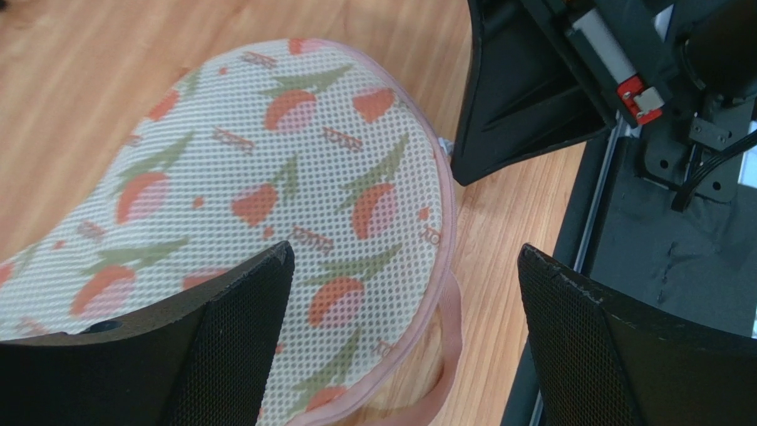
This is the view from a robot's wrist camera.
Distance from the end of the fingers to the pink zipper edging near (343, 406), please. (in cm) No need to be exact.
9
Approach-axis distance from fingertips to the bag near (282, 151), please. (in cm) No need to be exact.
8
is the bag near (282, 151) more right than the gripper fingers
No
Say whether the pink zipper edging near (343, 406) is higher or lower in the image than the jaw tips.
Lower
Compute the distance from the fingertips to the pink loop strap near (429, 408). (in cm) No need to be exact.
14
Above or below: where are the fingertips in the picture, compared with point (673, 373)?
Above
